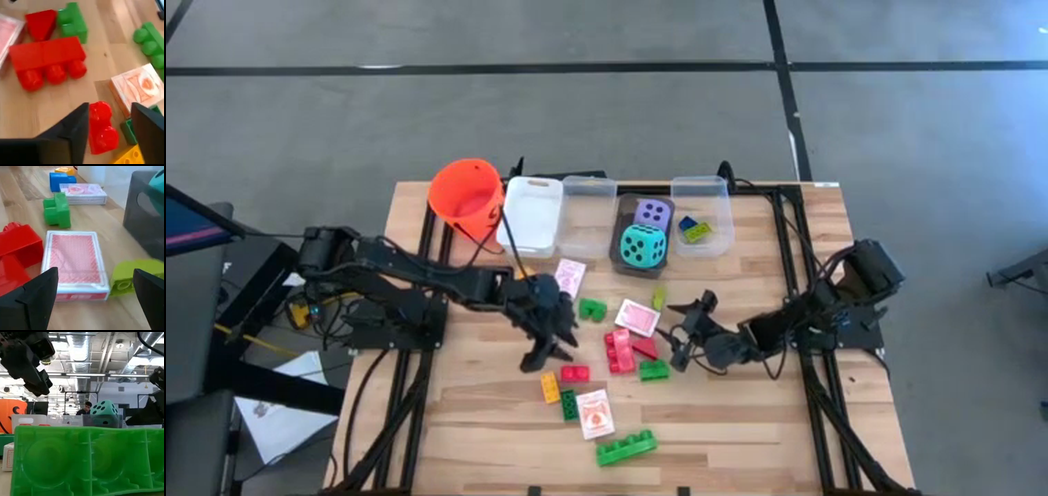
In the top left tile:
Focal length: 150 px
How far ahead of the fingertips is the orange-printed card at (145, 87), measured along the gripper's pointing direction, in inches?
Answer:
5
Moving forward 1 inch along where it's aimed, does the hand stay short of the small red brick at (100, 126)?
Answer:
Yes
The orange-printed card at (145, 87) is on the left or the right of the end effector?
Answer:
right
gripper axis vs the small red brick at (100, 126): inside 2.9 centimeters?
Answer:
No
